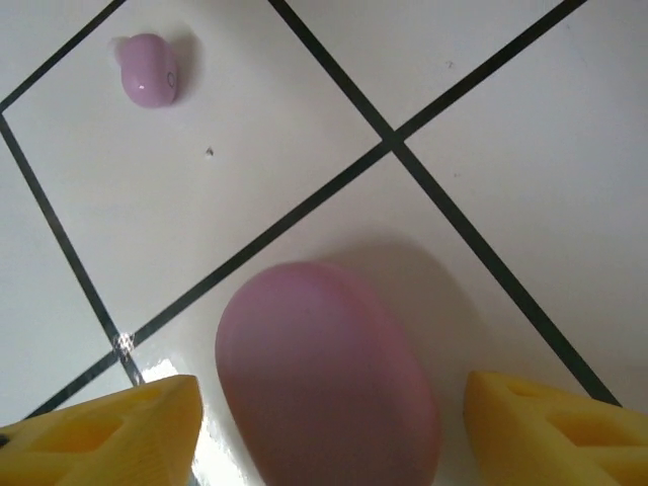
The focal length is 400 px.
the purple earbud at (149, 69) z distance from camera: 119 millimeters.
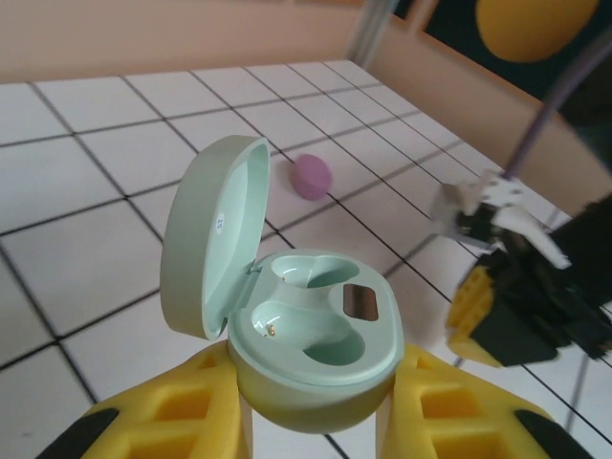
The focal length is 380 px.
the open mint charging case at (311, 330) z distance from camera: 87 millimeters.
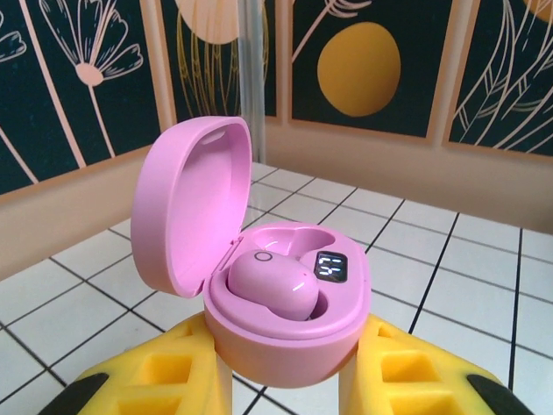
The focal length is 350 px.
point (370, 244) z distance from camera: 554 millimeters.
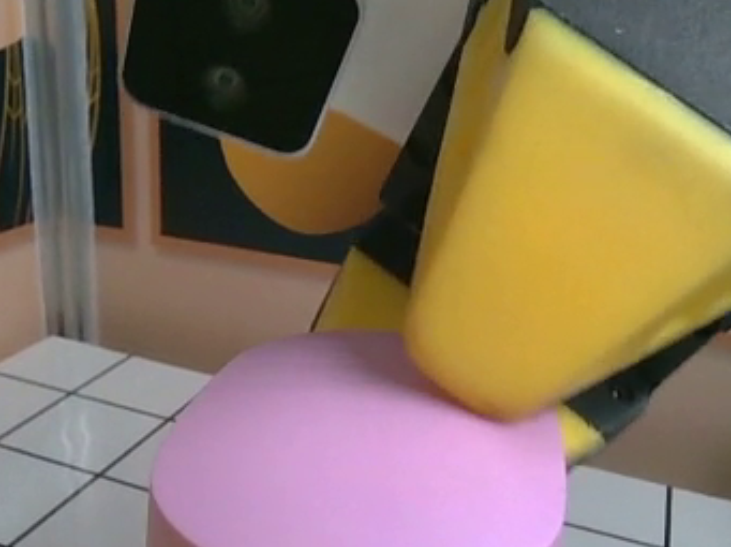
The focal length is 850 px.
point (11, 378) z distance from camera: 748 millimeters.
